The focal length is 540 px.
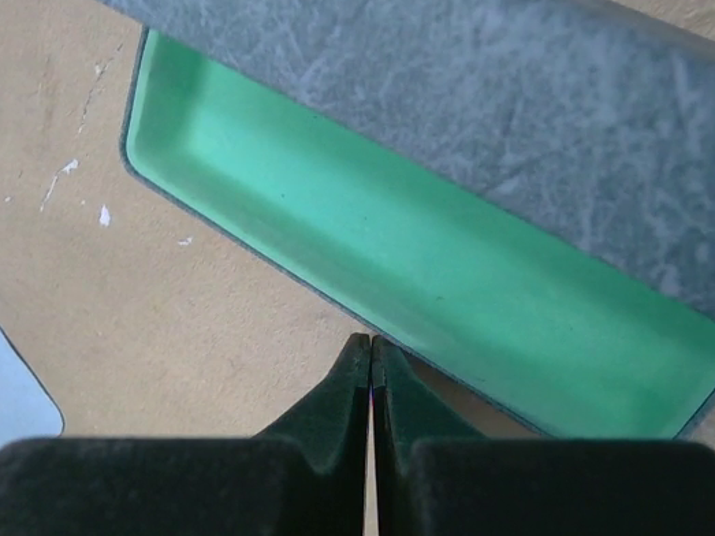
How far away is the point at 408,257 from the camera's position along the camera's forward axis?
0.455 ft

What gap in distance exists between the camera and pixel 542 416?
13.2 centimetres

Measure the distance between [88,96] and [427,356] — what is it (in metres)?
0.141

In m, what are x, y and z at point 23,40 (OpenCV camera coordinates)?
(-0.115, -0.078, 0.189)

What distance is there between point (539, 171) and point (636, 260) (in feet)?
0.058

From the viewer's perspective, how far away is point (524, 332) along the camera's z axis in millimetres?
130

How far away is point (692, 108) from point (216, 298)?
0.475 feet

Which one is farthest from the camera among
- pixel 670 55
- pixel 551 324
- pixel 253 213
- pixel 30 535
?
pixel 253 213

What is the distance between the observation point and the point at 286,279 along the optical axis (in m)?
0.162

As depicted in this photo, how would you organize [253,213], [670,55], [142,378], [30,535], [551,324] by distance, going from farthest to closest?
[142,378] > [253,213] > [551,324] > [670,55] > [30,535]

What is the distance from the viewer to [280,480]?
34mm

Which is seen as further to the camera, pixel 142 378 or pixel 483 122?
pixel 142 378

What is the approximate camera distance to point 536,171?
0.237 feet

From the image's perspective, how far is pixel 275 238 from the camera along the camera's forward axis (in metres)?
0.151

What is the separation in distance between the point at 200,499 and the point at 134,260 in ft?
0.564

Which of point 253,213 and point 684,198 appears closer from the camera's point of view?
point 684,198

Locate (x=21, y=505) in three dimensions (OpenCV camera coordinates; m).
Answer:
(-0.020, 0.014, 0.032)

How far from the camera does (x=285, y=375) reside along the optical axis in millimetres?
170

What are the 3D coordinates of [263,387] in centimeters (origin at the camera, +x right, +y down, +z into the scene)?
(-3.1, 3.9, 17.6)

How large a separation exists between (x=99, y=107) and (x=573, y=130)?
0.535ft

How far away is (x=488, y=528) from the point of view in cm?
3.0

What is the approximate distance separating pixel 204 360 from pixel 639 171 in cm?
15.4

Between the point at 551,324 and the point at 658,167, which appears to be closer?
the point at 658,167
